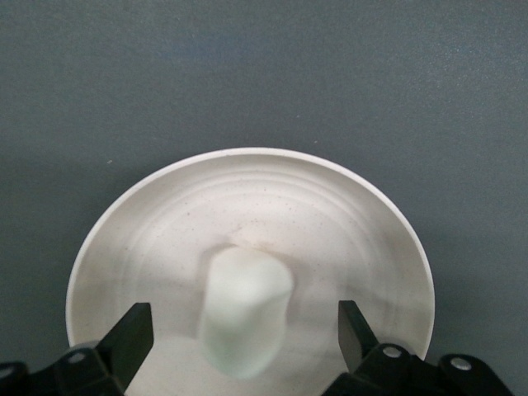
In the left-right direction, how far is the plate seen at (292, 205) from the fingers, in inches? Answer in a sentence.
The left/right gap between the gripper fingers and the plate seen at (292, 205) measures 1.0 inches to the right.

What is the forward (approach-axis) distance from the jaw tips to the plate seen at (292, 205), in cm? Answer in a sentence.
Projected onto the approach axis, the distance from the fingertips to the plate seen at (292, 205) comes to 2.1 centimetres.

